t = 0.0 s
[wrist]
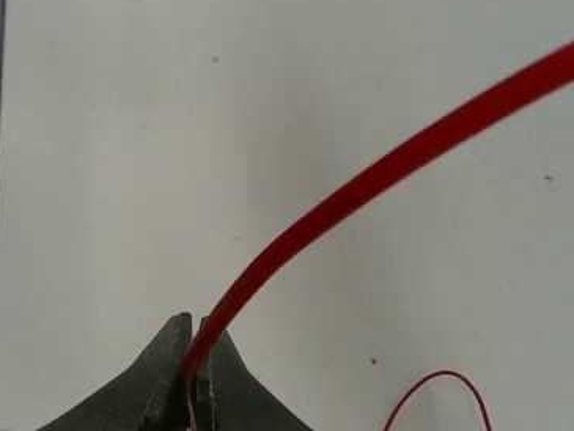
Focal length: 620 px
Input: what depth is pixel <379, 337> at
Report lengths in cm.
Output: It's 48.7 cm away.
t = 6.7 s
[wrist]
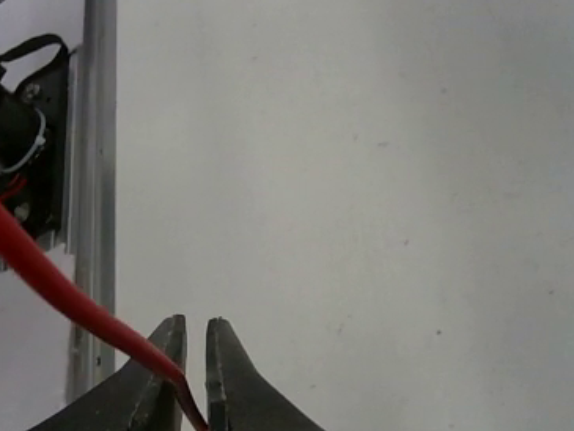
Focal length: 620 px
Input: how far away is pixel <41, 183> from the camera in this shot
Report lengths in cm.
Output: Around 51.4 cm.
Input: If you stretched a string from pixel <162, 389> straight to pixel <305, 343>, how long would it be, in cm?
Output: Roughly 22.8 cm in a straight line.
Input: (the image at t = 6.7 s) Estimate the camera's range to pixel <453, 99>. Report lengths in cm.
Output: Pixel <453, 99> sits about 35.7 cm away.
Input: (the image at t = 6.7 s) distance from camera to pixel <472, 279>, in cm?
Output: Pixel <472, 279> sits about 30.2 cm away.
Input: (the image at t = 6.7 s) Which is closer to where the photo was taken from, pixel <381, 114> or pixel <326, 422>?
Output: That's pixel <326, 422>.
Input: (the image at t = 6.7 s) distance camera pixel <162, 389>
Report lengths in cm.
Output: 10.5 cm from the camera.
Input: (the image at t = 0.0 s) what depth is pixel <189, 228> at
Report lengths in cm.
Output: The depth is 51.8 cm.
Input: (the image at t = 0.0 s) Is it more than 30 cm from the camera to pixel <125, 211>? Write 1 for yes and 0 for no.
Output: 1
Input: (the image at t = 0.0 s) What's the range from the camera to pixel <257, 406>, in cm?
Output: The depth is 9.0 cm.
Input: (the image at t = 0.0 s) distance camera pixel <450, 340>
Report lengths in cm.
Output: About 49.2 cm from the camera.
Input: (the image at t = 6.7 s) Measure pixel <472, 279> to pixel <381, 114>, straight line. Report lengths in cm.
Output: Best guess: 12.2 cm.
